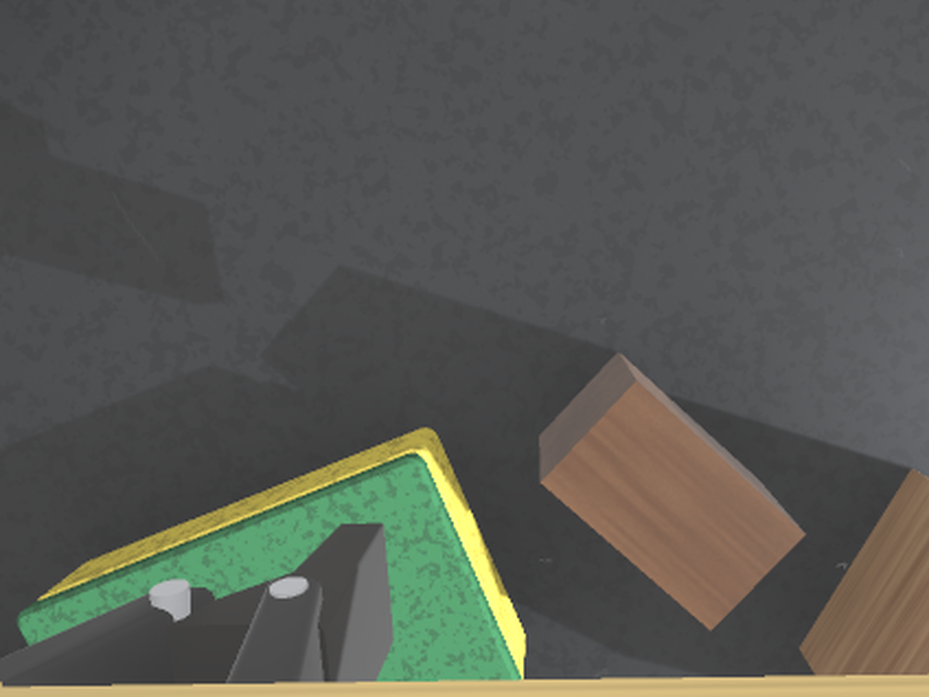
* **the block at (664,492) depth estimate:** 171 mm
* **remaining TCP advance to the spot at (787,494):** 79 mm
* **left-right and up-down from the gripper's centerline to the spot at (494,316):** left 35 mm / up 29 mm
